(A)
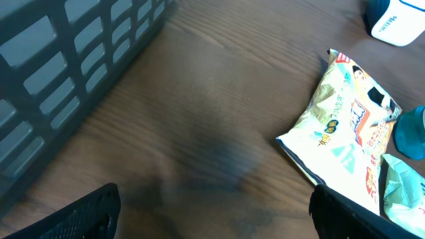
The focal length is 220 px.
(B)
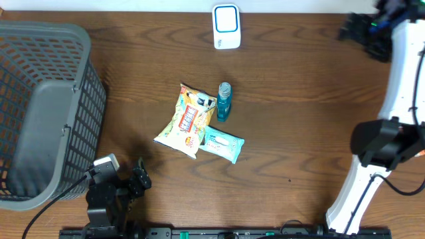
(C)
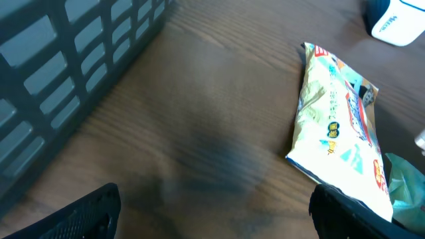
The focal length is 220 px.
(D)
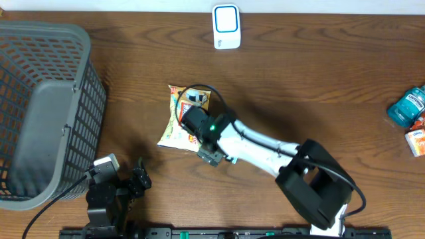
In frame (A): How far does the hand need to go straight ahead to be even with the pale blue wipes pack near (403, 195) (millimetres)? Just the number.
90
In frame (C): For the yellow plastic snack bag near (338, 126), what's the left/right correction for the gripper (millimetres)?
127 to the right
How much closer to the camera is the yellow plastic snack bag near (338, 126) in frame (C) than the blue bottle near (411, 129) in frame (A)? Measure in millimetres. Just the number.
56
